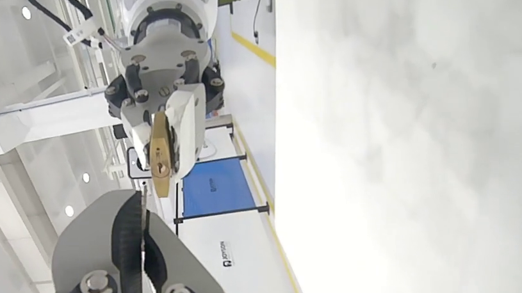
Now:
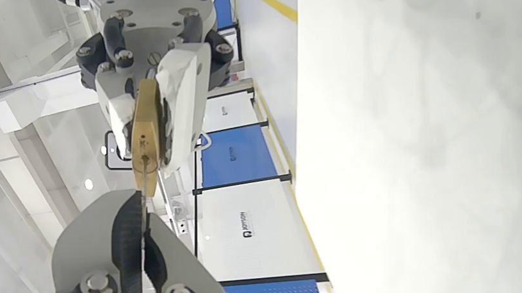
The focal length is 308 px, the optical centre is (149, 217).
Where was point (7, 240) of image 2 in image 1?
out of view
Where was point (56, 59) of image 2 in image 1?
[42, 88]
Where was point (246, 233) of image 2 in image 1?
[226, 263]
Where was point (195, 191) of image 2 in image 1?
[176, 220]
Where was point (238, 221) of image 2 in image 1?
[218, 250]
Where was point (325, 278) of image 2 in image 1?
out of view
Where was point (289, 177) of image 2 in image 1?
[266, 208]
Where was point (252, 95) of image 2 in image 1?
[231, 130]
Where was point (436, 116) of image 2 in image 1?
[403, 149]
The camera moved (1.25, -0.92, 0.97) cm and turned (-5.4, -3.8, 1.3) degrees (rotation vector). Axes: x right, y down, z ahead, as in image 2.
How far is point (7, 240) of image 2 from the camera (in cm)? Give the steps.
Same point in image 1: out of view, so can't triangulate
Depth by eye ~ 362.4 cm
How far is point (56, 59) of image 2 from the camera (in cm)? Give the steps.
Same point in image 1: (42, 88)
Lens distortion: small
With the camera's turn undone = (42, 88) rotated by (5.4, 3.8, -1.3) degrees = (57, 58)
Parallax in x = 57 - 56 = 1 px, too small to triangulate
Depth by eye ~ 462.2 cm
